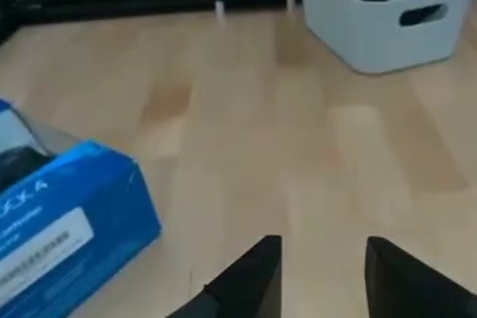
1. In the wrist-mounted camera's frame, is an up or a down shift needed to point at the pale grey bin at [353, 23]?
I'd say up.
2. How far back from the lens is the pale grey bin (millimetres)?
Close to 449 mm.
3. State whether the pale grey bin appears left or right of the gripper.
The pale grey bin? right.
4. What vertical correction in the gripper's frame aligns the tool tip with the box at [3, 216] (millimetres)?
The gripper should go 46 mm down.
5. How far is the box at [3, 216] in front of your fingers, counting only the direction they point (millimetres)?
Approx. 124 mm.
